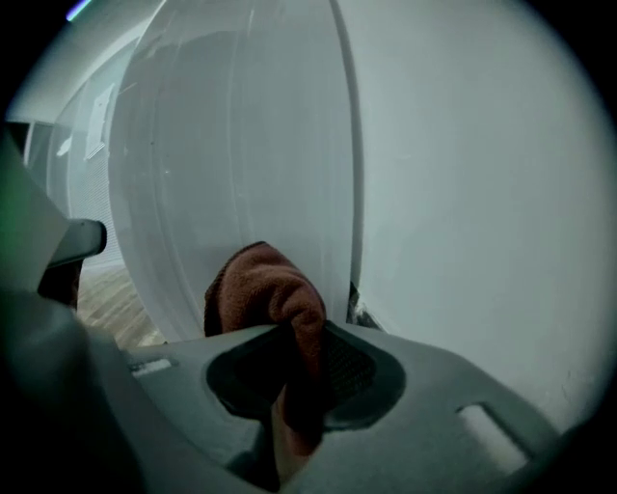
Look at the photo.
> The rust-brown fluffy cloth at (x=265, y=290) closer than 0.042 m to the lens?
No
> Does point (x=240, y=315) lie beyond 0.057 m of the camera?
Yes
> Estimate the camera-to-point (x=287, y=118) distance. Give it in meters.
0.110
